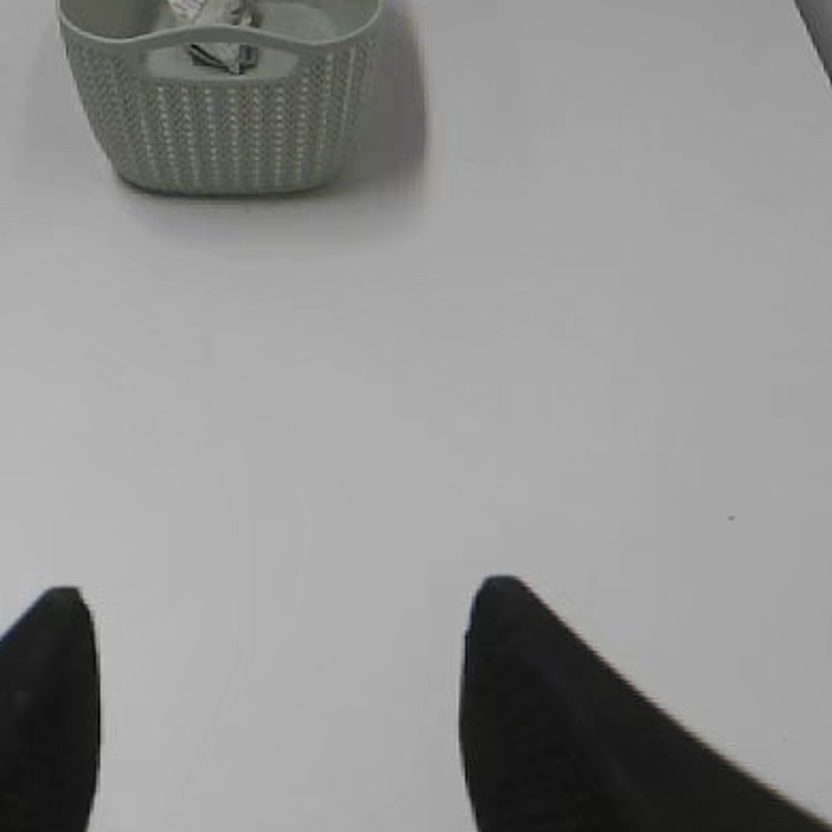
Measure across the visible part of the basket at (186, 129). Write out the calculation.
True span: about 12.9 cm
Opposite edges: (77, 85), (368, 85)
Apparent span = 368 - 77 = 291 px
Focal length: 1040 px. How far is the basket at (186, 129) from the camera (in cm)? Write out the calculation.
Distance = focal length * true span / apparent span = 1040 * 12.9 / 291 = 46.1 cm
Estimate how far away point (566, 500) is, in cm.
40.6
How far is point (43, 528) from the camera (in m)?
0.40
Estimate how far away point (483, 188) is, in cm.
51.6
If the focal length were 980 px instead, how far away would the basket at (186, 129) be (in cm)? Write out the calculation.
Distance = focal length * true span / apparent span = 980 * 12.9 / 291 = 43.4 cm
